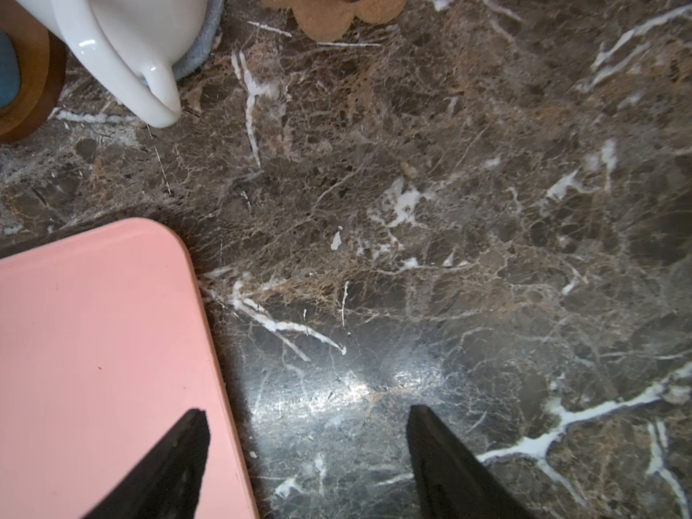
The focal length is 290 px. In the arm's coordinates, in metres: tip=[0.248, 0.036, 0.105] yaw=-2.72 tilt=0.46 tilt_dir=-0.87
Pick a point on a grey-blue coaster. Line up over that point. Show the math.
Grey-blue coaster: pixel (203, 49)
Spot straight below the gripper: (325, 334)
Offset right in the picture ≈ -0.078 m
Offset up in the picture ≈ 0.172 m
Picture right, in the arm's axes = (cos(yaw), sin(yaw)) = (cos(-2.72), sin(-2.72)) = (-0.912, -0.409)
Picture up, in the arm's axes = (-sin(yaw), cos(yaw)) = (0.409, -0.912)
Move = offset right × picture right + offset up × picture up = -0.078 × (-0.912, -0.409) + 0.172 × (0.409, -0.912) = (0.141, -0.125) m
Target = tip + move = (0.248, 0.036) + (0.141, -0.125) = (0.389, -0.089) m
Length of the move = √(0.141² + (-0.125)²) = 0.188 m
Lined up before the move (within 0.02 m)? 0.188 ≥ 0.02, so no
